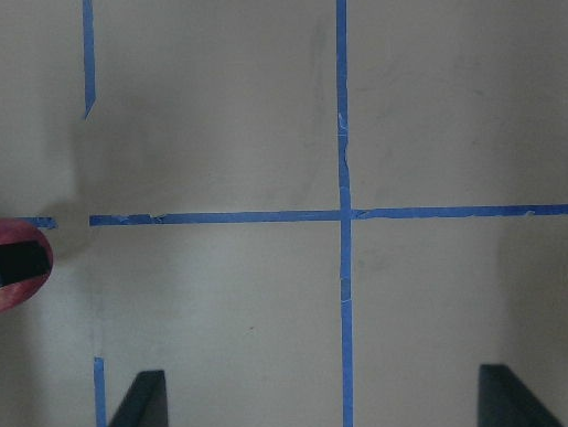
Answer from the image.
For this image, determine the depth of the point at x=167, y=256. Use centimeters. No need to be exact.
50 cm, roughly.
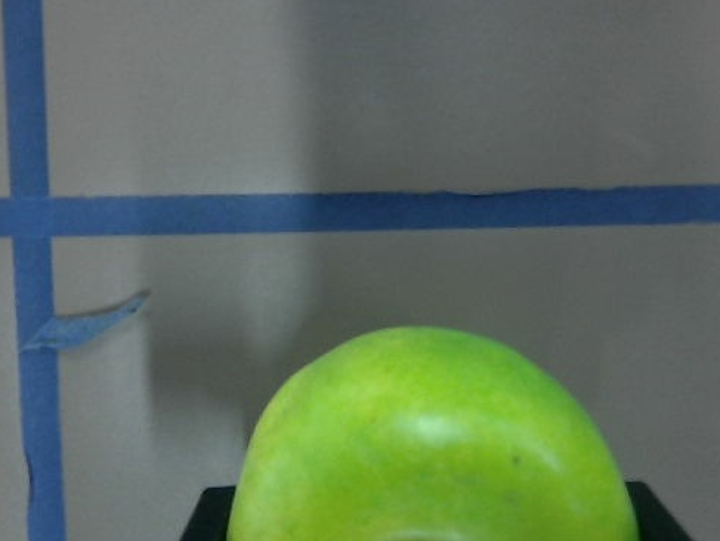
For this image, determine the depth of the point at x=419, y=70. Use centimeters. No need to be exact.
18 cm, roughly.
